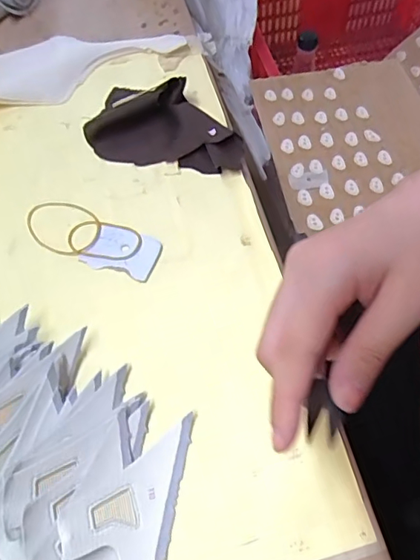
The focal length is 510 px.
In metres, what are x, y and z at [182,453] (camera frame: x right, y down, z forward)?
(-0.015, 0.099, 0.296)

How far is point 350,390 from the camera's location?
8.56 inches

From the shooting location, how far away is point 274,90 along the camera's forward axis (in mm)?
749

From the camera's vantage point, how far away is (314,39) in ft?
2.476

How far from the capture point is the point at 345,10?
3.575 ft

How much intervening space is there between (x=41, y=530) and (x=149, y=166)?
0.265 m

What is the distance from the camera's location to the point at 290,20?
3.458 ft

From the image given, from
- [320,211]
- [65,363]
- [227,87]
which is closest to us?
[65,363]

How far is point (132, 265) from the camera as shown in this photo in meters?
0.362

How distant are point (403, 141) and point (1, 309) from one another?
0.562 m

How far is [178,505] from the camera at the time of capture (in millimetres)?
284

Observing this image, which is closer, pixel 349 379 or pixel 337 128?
pixel 349 379

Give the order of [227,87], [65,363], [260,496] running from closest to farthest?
[260,496] < [65,363] < [227,87]

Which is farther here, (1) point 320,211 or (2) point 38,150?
(1) point 320,211

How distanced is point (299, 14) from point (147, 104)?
0.787 m

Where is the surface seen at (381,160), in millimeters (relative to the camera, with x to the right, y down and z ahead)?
(231, -161, 665)

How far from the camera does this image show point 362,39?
108.8 cm

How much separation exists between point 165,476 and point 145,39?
402mm

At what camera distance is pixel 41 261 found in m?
0.365

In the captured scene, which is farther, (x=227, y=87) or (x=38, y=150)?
(x=227, y=87)

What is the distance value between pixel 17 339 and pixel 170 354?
9.3 centimetres

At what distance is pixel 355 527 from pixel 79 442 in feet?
0.501

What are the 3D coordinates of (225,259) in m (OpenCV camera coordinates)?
(0.011, -0.014, 0.359)
